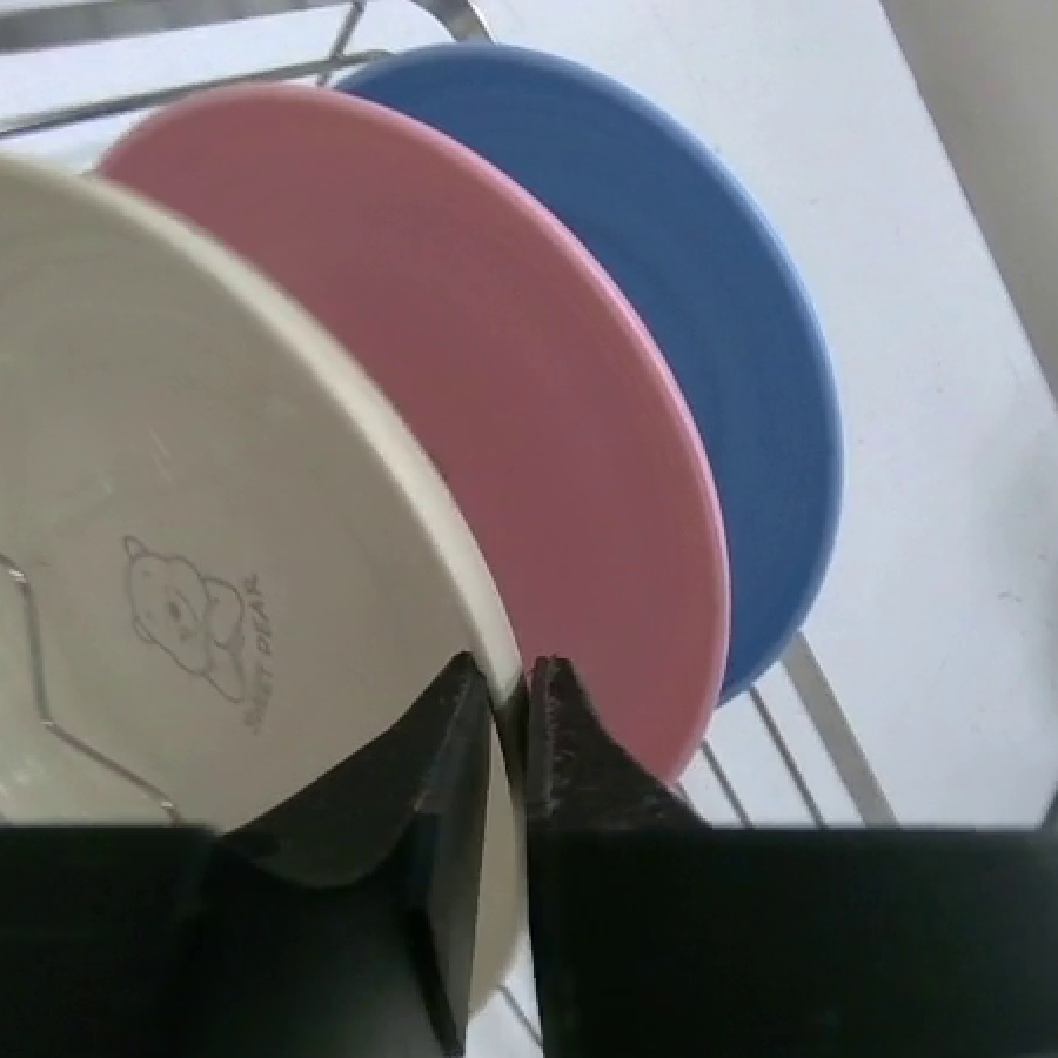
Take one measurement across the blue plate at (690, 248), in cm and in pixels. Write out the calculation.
Real size ≈ 14.9 cm
Opposite edges: (485, 44), (821, 580)
Apparent size = √((821 − 485)² + (580 − 44)²) = 633 px
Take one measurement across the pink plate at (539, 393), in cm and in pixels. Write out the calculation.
Real size ≈ 14.8 cm
Opposite edges: (237, 87), (725, 650)
Apparent size = √((725 − 237)² + (650 − 87)²) = 745 px
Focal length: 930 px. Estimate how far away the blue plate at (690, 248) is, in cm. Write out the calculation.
Depth = focal length × real size / apparent size = 930 × 14.9 / 633 = 21.9 cm
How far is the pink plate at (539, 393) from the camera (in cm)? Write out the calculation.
Depth = focal length × real size / apparent size = 930 × 14.8 / 745 = 18.5 cm
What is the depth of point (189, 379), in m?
0.160
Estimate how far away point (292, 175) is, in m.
0.186
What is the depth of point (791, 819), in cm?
48.8
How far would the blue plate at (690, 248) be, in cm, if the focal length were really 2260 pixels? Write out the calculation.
Depth = focal length × real size / apparent size = 2260 × 14.9 / 633 = 53.2 cm
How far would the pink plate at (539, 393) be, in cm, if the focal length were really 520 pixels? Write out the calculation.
Depth = focal length × real size / apparent size = 520 × 14.8 / 745 = 10.3 cm
